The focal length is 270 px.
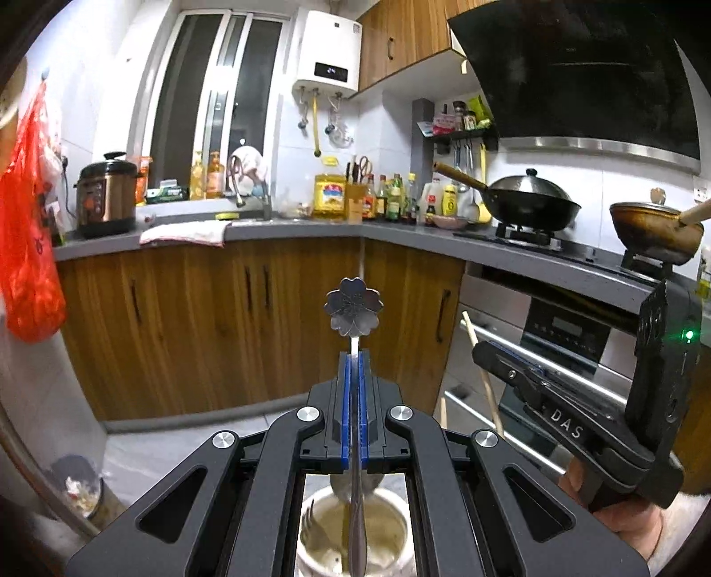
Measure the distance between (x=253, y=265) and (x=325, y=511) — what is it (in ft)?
2.694

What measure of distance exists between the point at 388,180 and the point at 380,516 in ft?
4.638

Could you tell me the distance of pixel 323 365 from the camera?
1128 mm

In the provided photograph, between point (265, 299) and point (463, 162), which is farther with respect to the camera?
point (463, 162)

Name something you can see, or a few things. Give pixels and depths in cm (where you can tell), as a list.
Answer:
- wok (531, 205): 63.5 cm
- spoon (354, 310): 14.5 cm
- cup (391, 537)

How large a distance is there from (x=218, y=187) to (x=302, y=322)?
2.820 ft

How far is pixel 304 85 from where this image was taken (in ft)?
3.737

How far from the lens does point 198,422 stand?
90.3cm

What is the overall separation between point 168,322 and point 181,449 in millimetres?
516

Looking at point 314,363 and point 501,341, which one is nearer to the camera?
point 501,341

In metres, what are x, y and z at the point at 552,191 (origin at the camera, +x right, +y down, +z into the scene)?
(0.555, -0.288, 0.591)

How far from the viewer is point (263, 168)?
3.693 ft

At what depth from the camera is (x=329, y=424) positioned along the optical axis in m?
0.079

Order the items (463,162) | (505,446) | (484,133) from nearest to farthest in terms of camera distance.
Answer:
1. (505,446)
2. (484,133)
3. (463,162)

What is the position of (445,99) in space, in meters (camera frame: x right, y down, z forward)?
(0.485, -1.052, 1.150)

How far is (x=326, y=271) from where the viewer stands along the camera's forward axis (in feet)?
3.318

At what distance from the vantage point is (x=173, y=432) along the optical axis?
84.3cm

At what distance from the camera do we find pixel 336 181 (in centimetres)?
130.3
